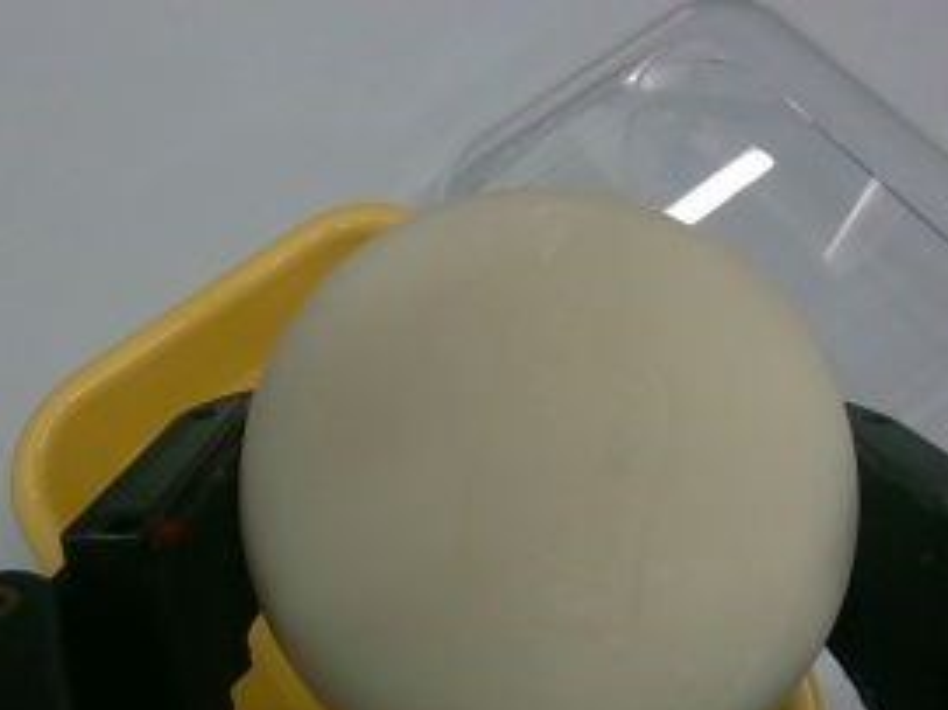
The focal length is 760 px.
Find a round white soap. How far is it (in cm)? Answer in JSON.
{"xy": [547, 456], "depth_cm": 6.9}
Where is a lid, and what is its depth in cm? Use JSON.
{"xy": [718, 127], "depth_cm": 18.3}
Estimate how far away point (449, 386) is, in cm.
7.2
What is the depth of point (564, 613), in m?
0.066
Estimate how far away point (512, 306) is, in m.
0.074
